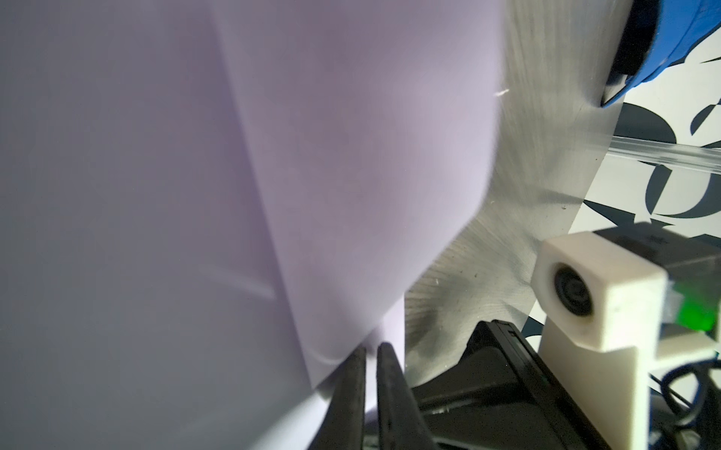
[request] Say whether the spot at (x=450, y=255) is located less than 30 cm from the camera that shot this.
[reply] yes
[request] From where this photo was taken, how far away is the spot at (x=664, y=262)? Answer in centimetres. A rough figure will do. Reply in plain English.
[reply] The spot at (x=664, y=262) is at a depth of 8 cm.
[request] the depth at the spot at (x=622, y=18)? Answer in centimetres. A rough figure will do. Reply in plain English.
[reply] From the viewpoint of this photo, the spot at (x=622, y=18) is 23 cm away.
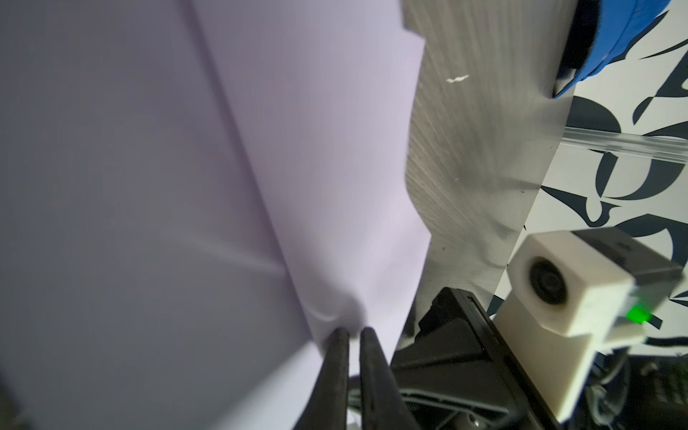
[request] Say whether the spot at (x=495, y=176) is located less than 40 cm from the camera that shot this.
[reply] yes
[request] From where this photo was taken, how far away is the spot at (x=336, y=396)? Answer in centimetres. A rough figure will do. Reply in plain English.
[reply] The spot at (x=336, y=396) is at a depth of 6 cm.
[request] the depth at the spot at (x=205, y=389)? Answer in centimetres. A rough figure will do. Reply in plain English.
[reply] From the viewpoint of this photo, the spot at (x=205, y=389) is 7 cm away.
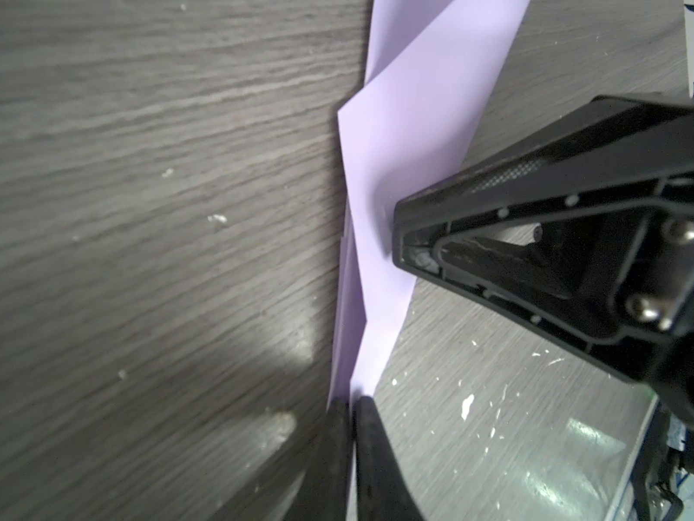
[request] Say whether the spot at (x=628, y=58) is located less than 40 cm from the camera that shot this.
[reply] yes
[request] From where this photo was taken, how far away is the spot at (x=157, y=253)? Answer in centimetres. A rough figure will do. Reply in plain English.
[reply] The spot at (x=157, y=253) is at a depth of 7 cm.
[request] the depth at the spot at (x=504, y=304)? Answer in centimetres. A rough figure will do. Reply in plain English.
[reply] From the viewpoint of this photo, the spot at (x=504, y=304) is 9 cm away.
